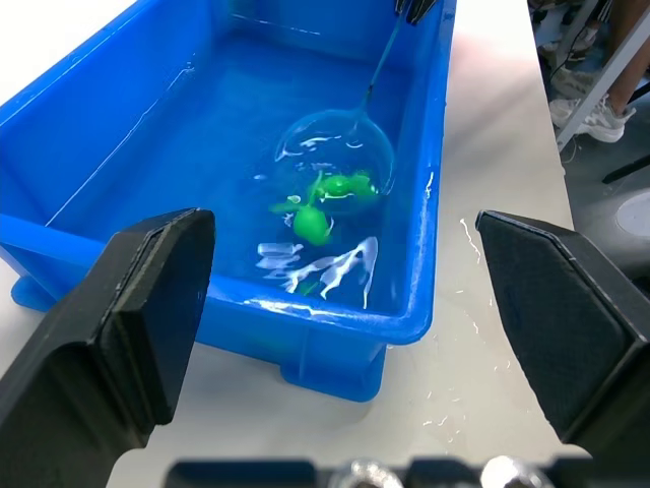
Tell me which of the spot at pixel column 82, row 185 and the spot at pixel column 273, row 428 sits nearer to the lens. The spot at pixel column 273, row 428 is in front.
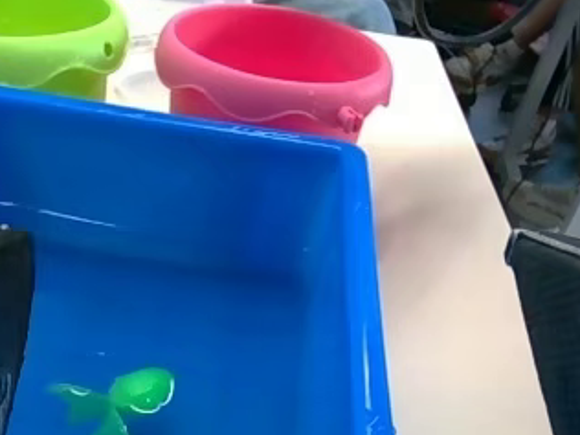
Tell me which of the spot at pixel column 90, row 415 and the spot at pixel column 549, row 391 sits nearer to the lens. The spot at pixel column 549, row 391 is in front.
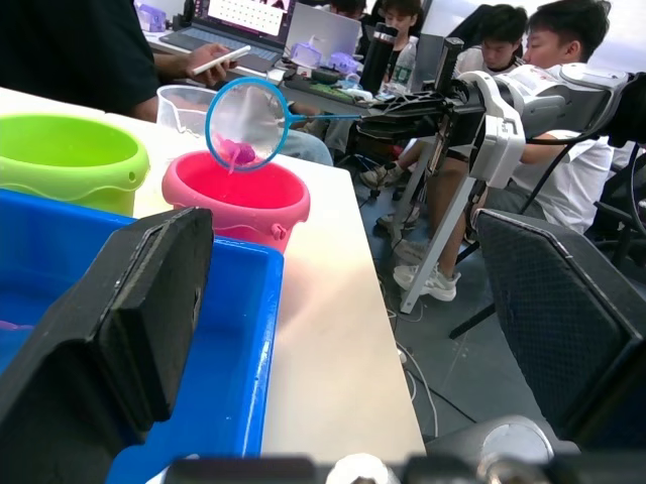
Tell me which of the spot at pixel column 408, row 105 and the spot at pixel column 568, row 51 sits nearer to the lens. The spot at pixel column 408, row 105 is in front.
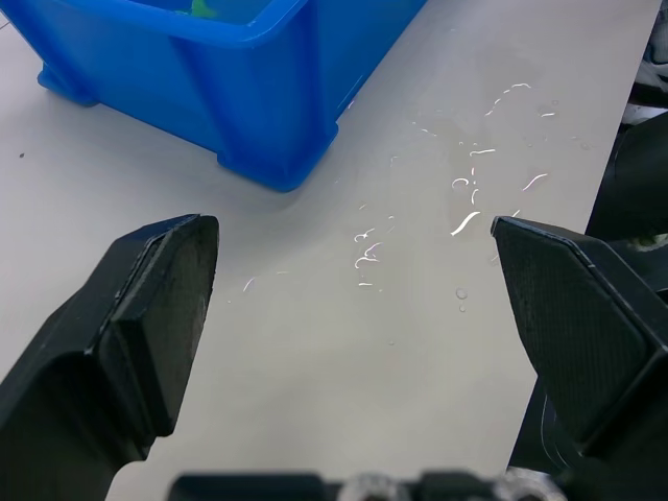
Tell me which of the spot at pixel column 448, row 310 and the spot at pixel column 550, row 390 sits nearer to the lens. The spot at pixel column 550, row 390 is in front.
